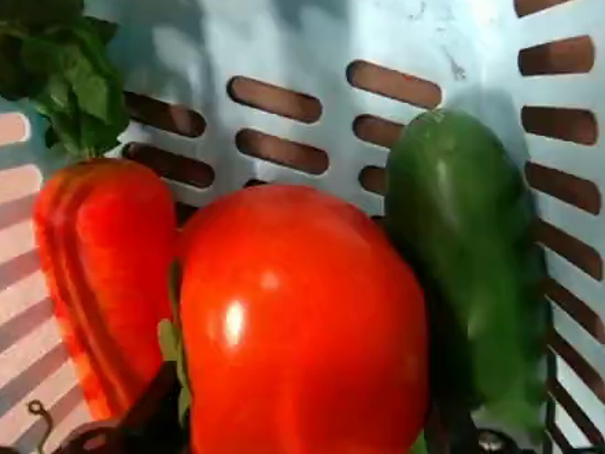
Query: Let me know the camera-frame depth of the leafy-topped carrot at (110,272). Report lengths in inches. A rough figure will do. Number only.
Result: 6
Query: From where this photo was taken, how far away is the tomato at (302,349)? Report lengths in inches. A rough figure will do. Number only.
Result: 5
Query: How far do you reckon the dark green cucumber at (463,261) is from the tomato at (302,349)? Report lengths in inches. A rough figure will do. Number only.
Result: 2
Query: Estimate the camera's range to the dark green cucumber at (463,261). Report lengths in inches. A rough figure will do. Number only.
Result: 6
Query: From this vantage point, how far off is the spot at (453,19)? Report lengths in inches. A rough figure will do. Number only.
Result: 6
